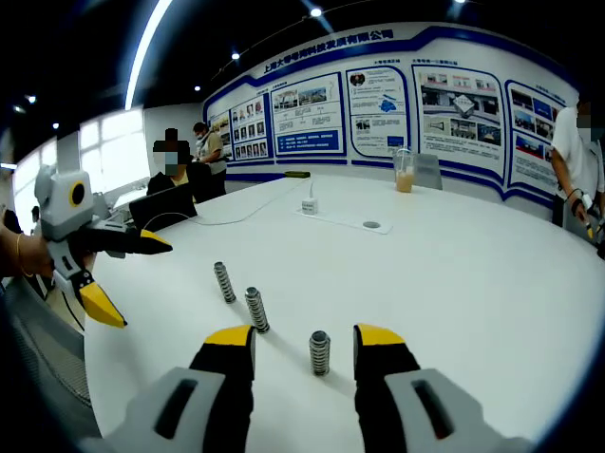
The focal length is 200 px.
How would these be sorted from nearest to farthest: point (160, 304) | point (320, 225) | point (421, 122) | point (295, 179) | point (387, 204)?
point (160, 304)
point (320, 225)
point (387, 204)
point (295, 179)
point (421, 122)

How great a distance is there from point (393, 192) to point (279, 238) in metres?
0.55

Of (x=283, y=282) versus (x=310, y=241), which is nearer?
(x=283, y=282)

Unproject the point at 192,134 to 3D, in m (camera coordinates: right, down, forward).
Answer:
(-2.650, -2.237, 3.908)

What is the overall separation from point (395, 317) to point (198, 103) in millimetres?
5470

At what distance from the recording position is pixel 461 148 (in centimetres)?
135.0

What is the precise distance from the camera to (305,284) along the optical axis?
268 mm

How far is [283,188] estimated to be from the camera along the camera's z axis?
0.87 m

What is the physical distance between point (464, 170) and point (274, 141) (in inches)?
100.76

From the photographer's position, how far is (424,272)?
262 millimetres

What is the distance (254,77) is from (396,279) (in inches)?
141.07

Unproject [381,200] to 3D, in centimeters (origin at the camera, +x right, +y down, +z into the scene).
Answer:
(26.0, -8.6, 62.1)

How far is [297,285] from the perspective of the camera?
0.27 meters

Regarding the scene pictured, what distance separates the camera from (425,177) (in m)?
1.38

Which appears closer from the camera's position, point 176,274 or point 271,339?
point 271,339

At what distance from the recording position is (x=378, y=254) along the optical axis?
32.2cm

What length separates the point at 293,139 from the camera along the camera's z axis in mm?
2606

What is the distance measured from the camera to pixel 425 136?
1.55 m

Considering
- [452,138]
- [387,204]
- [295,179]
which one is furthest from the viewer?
[452,138]

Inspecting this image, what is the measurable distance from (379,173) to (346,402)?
223.1cm

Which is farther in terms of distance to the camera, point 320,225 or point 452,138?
point 452,138

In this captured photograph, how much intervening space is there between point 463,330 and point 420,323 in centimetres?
5.9

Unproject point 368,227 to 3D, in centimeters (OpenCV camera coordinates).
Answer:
(14.8, 0.2, 42.7)
